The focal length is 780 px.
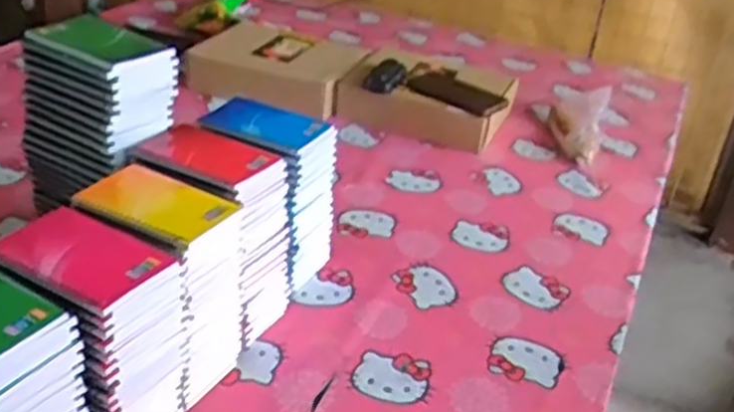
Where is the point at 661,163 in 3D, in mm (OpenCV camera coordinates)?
(547, -78, 1443)

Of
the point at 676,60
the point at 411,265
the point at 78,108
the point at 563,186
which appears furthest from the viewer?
the point at 676,60

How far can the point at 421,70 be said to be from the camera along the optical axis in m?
1.461

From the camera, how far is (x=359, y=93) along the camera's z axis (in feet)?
4.496

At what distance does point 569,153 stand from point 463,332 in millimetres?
536

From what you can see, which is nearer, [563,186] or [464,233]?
[464,233]

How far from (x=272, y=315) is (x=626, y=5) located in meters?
1.379

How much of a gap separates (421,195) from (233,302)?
482 mm

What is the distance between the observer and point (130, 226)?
26.30 inches

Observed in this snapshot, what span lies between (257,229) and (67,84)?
0.245m

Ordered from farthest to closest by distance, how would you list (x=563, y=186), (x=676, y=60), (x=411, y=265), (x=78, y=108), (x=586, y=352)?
(x=676, y=60) → (x=563, y=186) → (x=411, y=265) → (x=586, y=352) → (x=78, y=108)

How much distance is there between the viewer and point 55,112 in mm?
821

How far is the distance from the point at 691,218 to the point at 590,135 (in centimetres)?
89.0

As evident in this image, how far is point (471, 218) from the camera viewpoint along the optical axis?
45.64 inches

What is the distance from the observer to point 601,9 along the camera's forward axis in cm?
193.4

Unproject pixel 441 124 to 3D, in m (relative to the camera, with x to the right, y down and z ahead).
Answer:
(0.126, -0.138, 1.329)

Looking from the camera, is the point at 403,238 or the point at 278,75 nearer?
the point at 403,238

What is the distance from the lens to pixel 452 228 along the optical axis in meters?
1.110

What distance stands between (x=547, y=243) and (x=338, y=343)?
0.374m

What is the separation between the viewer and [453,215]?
1149 millimetres

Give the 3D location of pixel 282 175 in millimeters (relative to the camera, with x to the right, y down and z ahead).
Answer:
(-88, -32, 817)

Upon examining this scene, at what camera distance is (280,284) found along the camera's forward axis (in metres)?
0.890

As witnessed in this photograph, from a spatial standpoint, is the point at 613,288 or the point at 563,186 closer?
the point at 613,288
